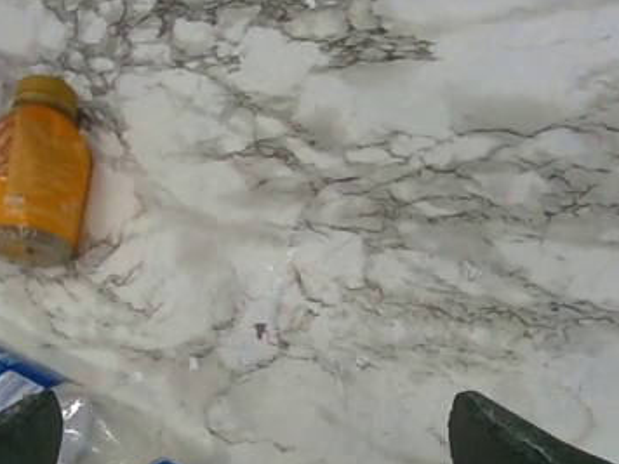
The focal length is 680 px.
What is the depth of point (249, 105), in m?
0.41
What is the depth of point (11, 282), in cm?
47.1
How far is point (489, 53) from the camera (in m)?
0.34
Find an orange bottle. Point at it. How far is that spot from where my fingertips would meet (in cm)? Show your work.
Where the fingertips would meet: at (251, 410), depth: about 14.9 cm
Orange bottle: at (35, 159), depth: about 41.0 cm
Forward = object depth - fingertip depth = 41.0 - 14.9 = 26.1 cm
Right of the fingertips: about -14.1 cm
Down from the fingertips: about -11.8 cm
Straight-line distance = sqrt(forward^2 + right^2 + down^2) = sqrt(26.1^2 + (-14.1)^2 + (-11.8)^2) = 31.9 cm
